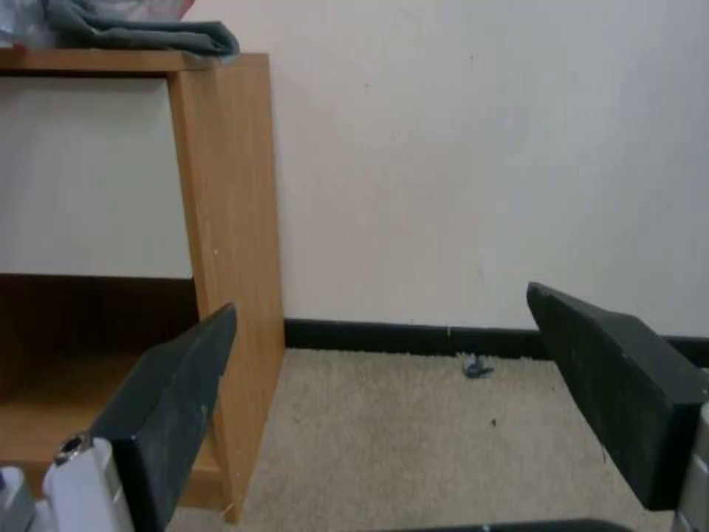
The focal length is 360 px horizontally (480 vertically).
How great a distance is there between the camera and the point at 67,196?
35.7 centimetres

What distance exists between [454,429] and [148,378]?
25.15 inches

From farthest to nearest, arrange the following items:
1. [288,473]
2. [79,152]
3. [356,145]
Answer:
[356,145] > [288,473] > [79,152]

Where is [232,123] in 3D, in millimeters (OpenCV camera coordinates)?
(-159, -140, 459)

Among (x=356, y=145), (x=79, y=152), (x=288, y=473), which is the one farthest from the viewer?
(x=356, y=145)

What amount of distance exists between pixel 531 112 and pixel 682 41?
0.838ft

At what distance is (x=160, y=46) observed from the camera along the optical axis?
326 mm

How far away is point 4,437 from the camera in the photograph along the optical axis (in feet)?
1.651

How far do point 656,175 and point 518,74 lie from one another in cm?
31.7

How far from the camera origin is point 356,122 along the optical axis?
2.141 feet

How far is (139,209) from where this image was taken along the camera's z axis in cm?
36.4

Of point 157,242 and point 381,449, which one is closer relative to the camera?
point 157,242

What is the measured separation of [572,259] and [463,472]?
0.403 metres

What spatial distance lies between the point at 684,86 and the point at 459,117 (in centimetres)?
39.5

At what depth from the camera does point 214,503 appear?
0.512 metres

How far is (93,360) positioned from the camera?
632mm

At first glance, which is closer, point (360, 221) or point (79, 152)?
point (79, 152)

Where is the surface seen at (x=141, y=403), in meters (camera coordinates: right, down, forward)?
(-0.048, 0.023, 0.080)

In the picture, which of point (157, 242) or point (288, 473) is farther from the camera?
point (288, 473)

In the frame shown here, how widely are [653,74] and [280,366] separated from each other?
79.8cm

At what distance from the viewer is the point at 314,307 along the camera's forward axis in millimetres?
767

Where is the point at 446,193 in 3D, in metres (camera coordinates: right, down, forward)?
(0.174, -0.108, 0.690)

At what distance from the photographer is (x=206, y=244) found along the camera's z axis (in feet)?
1.301
